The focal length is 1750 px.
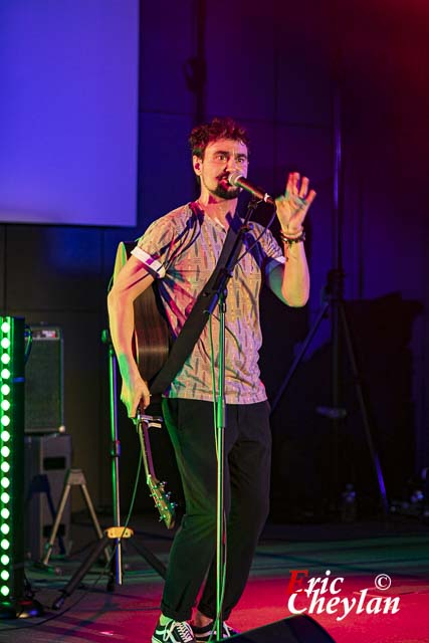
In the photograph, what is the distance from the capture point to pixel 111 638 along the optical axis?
247 inches

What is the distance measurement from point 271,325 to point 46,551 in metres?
3.49

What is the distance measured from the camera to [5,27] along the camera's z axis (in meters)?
9.76

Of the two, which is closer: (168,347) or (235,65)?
(168,347)

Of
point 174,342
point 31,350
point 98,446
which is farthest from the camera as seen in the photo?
point 98,446

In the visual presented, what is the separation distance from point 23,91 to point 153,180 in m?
1.49

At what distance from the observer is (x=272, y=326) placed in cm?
1165

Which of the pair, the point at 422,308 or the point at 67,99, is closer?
the point at 67,99

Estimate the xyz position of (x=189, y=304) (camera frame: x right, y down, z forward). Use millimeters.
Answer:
(-78, -52, 5471)

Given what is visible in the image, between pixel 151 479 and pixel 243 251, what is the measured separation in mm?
813

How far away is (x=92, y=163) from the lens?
32.9 feet

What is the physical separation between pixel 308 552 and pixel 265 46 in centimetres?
394

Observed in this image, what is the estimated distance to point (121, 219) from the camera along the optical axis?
33.3 feet

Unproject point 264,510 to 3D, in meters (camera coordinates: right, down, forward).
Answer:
(0.16, 0.60, 5.54)

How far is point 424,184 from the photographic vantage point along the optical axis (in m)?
12.2

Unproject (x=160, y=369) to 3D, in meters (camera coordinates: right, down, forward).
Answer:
(-0.17, 0.15, 5.41)

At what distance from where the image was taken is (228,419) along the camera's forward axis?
528 cm

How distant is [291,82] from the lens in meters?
11.7

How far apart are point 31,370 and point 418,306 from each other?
3.97 metres

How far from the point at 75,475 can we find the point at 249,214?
378cm

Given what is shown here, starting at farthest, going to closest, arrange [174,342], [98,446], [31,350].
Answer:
[98,446] > [31,350] > [174,342]

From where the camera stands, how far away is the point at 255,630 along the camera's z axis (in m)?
4.25

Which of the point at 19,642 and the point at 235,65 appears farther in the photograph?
the point at 235,65
